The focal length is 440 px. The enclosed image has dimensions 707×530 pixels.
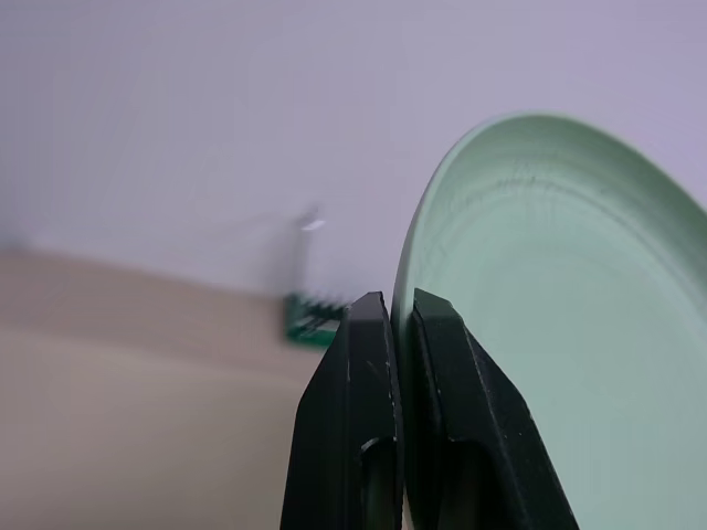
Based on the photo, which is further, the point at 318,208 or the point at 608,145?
the point at 318,208

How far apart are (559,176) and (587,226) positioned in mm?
24

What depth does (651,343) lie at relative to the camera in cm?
17.1

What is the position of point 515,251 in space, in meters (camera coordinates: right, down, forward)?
(0.056, -0.006, 0.151)

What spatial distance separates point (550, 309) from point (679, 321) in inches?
3.16

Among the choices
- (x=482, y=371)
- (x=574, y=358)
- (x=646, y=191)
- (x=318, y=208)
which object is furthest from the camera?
(x=318, y=208)

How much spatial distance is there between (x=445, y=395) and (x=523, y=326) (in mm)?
85

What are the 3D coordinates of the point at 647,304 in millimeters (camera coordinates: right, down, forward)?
(121, 15, 178)

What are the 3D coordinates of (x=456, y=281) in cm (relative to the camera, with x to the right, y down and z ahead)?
(3.1, 0.4, 13.4)

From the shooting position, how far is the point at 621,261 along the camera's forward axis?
0.178 metres

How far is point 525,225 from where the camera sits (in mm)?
157

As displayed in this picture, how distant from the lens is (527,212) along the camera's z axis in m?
0.160

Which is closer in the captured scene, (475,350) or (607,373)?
(475,350)

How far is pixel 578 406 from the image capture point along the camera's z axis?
0.137 m

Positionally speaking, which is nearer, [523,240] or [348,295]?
[523,240]

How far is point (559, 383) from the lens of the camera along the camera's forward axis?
137mm

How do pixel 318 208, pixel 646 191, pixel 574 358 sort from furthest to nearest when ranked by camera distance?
1. pixel 318 208
2. pixel 646 191
3. pixel 574 358

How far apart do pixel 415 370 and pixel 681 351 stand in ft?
0.536

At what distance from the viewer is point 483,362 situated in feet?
0.232

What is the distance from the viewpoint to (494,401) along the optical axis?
0.065m

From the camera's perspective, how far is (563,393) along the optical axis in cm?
13.6

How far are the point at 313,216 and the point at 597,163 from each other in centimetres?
47.3
